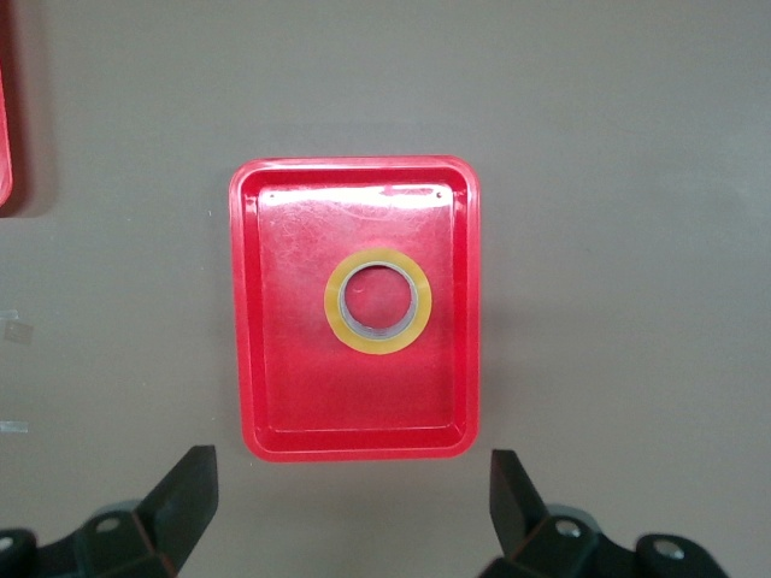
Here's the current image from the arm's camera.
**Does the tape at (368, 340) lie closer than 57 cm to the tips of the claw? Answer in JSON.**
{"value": true}

